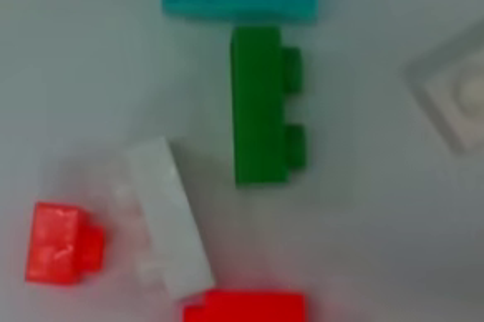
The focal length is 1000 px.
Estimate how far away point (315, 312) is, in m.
0.203
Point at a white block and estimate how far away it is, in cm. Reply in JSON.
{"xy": [178, 263], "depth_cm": 19.7}
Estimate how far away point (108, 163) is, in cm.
21.2
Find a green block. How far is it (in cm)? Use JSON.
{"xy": [266, 68], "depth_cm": 20.0}
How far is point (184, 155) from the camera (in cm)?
21.1
